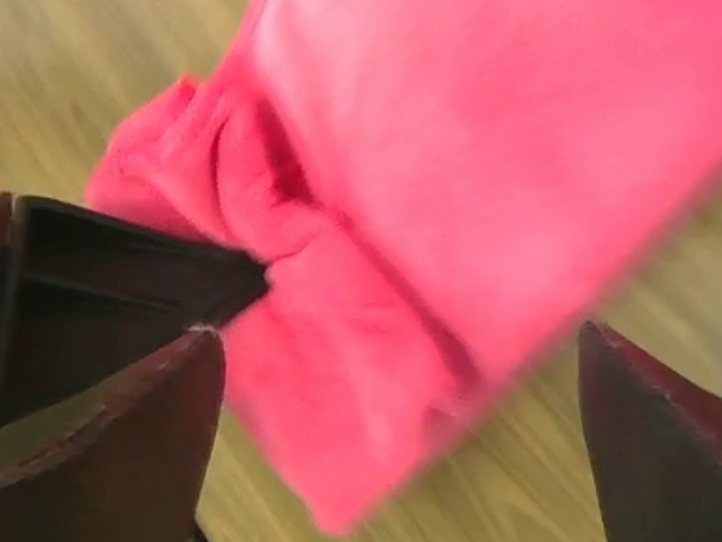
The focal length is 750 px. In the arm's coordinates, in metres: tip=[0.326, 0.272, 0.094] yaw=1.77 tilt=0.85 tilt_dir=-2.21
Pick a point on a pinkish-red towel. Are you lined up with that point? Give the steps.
Pinkish-red towel: pixel (536, 2)
Going straight down, the gripper lands at: (547, 268)
Offset right in the picture ≈ -0.004 m
Offset up in the picture ≈ 0.067 m
Picture right, in the arm's axes = (cos(yaw), sin(yaw)) = (cos(1.77), sin(1.77)) = (-0.198, 0.980)
Picture up, in the arm's axes = (-sin(yaw), cos(yaw)) = (-0.980, -0.198)
Move = offset right × picture right + offset up × picture up = -0.004 × (-0.198, 0.980) + 0.067 × (-0.980, -0.198) = (-0.065, -0.017) m
Goal = tip + move = (0.326, 0.272) + (-0.065, -0.017) = (0.261, 0.255) m
Distance to move = √((-0.065)² + (-0.017)²) = 0.067 m
Lined up (within 0.02 m)? 0.067 ≥ 0.02, so no
